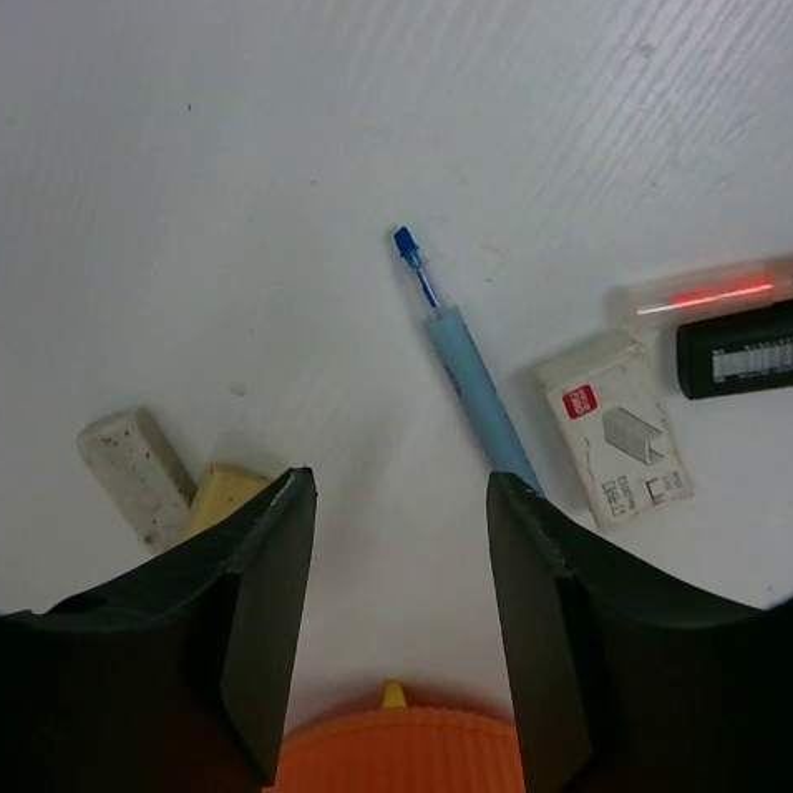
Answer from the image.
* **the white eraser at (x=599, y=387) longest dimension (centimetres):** 5.5
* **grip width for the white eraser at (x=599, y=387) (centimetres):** 2.8
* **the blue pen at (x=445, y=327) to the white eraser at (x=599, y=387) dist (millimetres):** 46
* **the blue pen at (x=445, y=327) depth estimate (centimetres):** 18.3
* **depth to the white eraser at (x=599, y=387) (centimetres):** 18.0
